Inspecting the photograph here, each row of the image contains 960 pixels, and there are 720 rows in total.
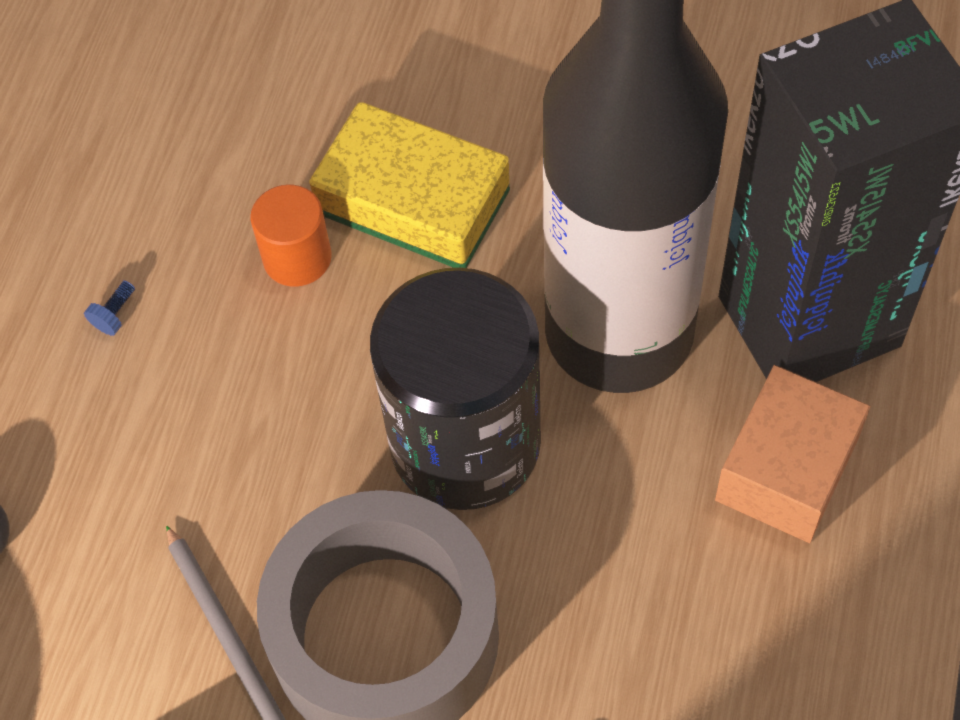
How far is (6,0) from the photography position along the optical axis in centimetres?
97.3

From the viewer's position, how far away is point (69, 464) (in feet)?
2.73

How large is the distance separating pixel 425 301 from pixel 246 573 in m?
0.17

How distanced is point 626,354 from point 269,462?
0.18 m

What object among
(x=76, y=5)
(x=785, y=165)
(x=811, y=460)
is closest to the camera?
(x=785, y=165)

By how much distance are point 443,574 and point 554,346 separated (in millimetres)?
130

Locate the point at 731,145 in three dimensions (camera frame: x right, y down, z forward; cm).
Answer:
(13.5, -11.5, 90.6)

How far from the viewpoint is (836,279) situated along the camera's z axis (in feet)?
2.44

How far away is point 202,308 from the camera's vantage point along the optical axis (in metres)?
0.87

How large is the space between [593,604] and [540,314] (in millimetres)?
157

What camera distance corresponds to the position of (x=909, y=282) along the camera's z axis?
0.78 metres

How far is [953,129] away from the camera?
670 mm

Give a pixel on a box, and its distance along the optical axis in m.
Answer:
(791, 453), 0.779 m

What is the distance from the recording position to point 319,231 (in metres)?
0.85

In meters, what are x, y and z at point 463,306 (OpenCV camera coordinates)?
(-0.007, -0.023, 0.739)

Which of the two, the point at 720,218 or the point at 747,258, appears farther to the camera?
the point at 720,218

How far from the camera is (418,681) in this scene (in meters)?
0.72

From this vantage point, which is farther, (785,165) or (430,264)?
(430,264)

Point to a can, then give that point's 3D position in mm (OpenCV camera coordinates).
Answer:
(459, 386), at (-9, 11, 721)
